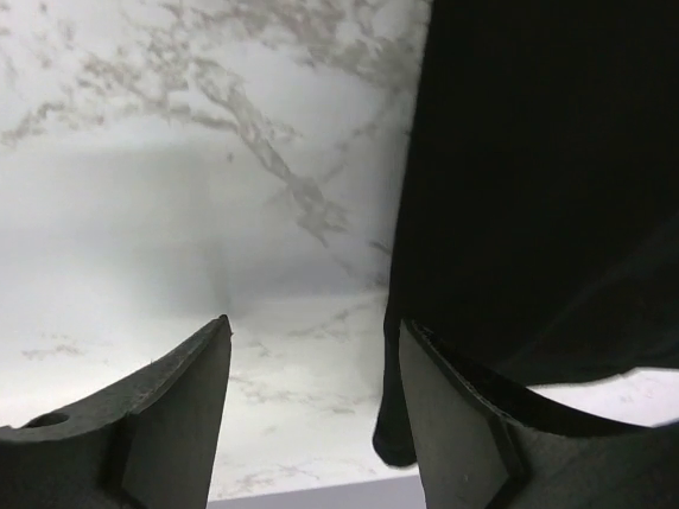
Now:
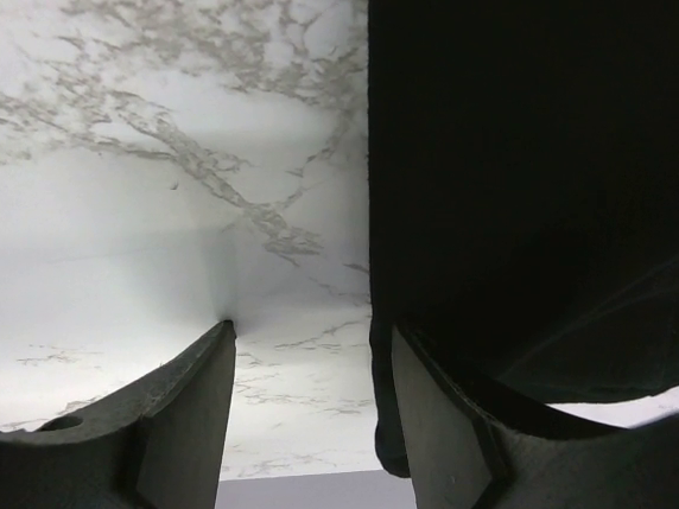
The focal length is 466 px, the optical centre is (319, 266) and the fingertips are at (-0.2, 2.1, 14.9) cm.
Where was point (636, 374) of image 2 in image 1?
[612, 350]
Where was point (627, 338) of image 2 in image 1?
[607, 317]
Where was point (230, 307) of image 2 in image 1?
[249, 290]
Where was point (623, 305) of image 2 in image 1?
[606, 283]
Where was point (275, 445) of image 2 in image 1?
[264, 454]
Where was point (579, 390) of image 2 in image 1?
[562, 371]
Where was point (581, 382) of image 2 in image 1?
[563, 362]
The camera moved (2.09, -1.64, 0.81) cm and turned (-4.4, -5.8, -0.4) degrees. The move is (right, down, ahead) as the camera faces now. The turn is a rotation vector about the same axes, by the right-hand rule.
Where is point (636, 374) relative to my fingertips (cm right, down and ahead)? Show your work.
Same point in image 1: (612, 350)
Lens distortion: small
With the camera's turn undone = (612, 350) rotated by (4.4, 5.8, 0.4) degrees = (678, 321)
Shift in y = 321 - 374 = -53 px
Pixels from centre = 321 - 266 = 55 px
Depth = (focal length * move down - pixels from centre * move ahead) / shift = (466 * (-1.64) - 55 * 0.81) / (-53) = (-764.24 - 44.55) / (-53) = -808.79 / (-53) = 15.3 cm
Right of the camera: about 10.6 cm
Down from the camera: about 3.6 cm
From the fingertips = (right, down, depth) - fingertips = (10.6, 3.6, 15.3) - (-0.2, 2.1, 14.9) = (10.8, 1.5, 0.4) cm
Between the fingers? no
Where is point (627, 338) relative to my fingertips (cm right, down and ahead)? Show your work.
Same point in image 1: (607, 317)
Lens distortion: small
With the camera's turn undone = (607, 317) rotated by (4.4, 5.8, 0.4) degrees = (675, 286)
Shift in y = 286 - 338 = -52 px
Pixels from centre = 286 - 266 = 20 px
Depth = (focal length * move down - pixels from centre * move ahead) / shift = (466 * (-1.64) - 20 * 0.81) / (-52) = (-764.24 - 16.2) / (-52) = -780.44 / (-52) = 15.0 cm
Right of the camera = (x - centre x) * depth / focal length = (627 - 319) * 15.0 / 466 = 9.9 cm
Down from the camera = (y - centre y) * depth / focal length = (338 - 266) * 15.0 / 466 = 2.3 cm
From the fingertips = (right, down, depth) - fingertips = (9.9, 2.3, 15.0) - (-0.2, 2.1, 14.9) = (10.1, 0.2, 0.1) cm
Between the fingers? no
